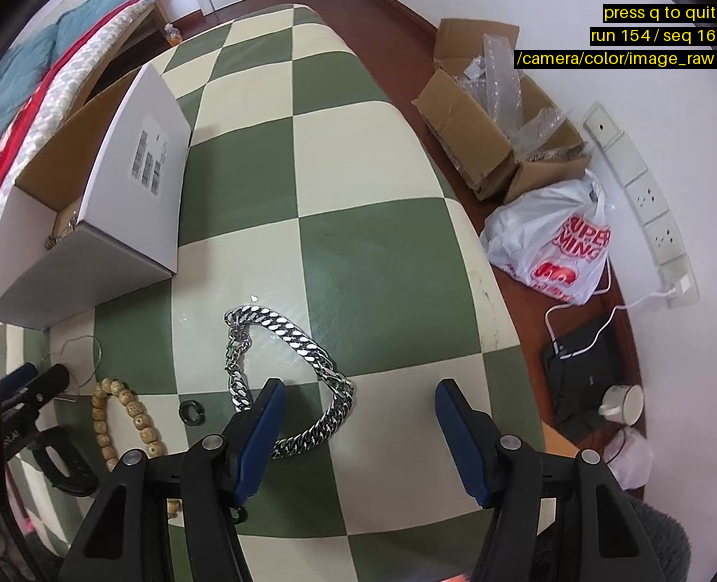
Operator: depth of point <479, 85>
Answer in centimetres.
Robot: Depth: 54 cm.
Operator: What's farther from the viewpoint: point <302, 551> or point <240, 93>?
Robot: Point <240, 93> is deeper.
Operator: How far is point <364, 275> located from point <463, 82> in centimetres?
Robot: Roughly 71 cm in a straight line.
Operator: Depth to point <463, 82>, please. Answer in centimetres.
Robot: Somewhere near 56 cm.
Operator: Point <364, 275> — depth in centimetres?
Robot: The depth is 13 cm.
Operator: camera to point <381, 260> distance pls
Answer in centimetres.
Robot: 13 cm.
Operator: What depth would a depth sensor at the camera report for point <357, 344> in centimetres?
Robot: Roughly 12 cm from the viewpoint.
